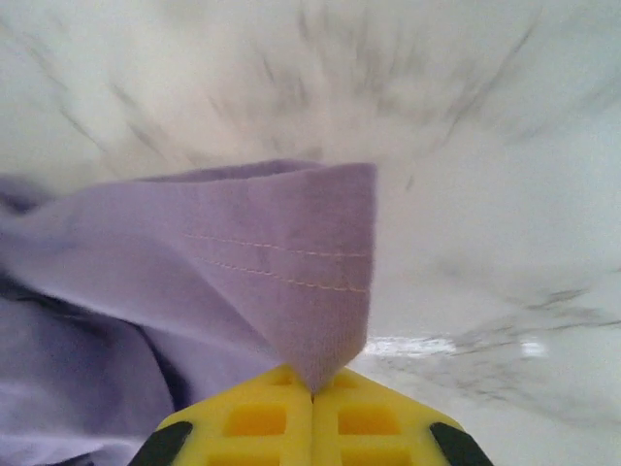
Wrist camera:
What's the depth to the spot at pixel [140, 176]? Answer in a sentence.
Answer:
The distance between the camera and the spot at pixel [140, 176] comes out to 205 millimeters.
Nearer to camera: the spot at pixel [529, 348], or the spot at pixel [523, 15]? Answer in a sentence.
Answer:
Comparing the spot at pixel [529, 348] and the spot at pixel [523, 15], the smaller distance from the camera belongs to the spot at pixel [523, 15].
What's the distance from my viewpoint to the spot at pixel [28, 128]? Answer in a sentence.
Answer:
Looking through the camera, the spot at pixel [28, 128] is about 215 millimeters away.
